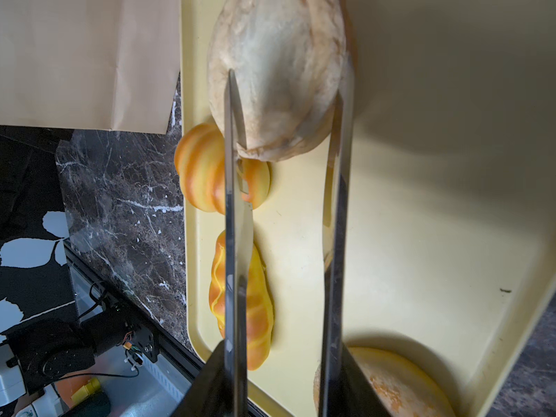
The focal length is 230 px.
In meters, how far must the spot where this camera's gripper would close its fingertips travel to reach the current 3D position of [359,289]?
0.10

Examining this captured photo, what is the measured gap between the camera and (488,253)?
0.13 metres

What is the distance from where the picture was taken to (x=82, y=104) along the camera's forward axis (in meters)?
0.20

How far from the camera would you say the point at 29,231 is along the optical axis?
21.14 inches

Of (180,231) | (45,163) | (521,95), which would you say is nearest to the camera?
(521,95)

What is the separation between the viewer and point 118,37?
0.19 meters

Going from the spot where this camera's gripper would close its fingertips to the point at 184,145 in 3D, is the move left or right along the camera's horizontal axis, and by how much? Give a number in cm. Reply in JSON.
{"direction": "left", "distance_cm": 7.3}

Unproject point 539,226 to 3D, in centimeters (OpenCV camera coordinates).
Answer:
(13.0, 0.8, 11.6)

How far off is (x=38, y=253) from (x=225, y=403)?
2.466 ft

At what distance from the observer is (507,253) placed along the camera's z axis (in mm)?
124

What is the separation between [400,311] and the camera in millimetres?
160

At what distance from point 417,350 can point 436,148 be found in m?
0.12

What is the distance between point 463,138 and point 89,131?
49.8 centimetres

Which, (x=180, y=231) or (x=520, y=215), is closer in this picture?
(x=520, y=215)

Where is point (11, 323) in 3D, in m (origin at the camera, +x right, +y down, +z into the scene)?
(-0.637, 0.256, 0.548)

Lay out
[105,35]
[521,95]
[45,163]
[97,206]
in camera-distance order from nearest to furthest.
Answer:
[521,95]
[105,35]
[97,206]
[45,163]

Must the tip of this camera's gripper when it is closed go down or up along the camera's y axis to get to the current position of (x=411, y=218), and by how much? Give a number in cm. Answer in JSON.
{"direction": "up", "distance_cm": 4.7}

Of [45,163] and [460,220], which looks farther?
[45,163]

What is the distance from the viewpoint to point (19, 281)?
542 millimetres

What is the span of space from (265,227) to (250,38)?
0.456ft

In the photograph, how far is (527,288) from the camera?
0.394ft

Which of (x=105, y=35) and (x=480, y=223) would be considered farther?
(x=105, y=35)

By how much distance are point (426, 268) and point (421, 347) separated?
0.05 meters

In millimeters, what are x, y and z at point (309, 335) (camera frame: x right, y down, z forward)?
(28, 107, 208)

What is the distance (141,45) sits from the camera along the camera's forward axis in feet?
0.68

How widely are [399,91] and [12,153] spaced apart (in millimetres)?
396

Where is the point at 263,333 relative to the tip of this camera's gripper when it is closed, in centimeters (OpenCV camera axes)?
(-1.4, 5.3, 11.7)
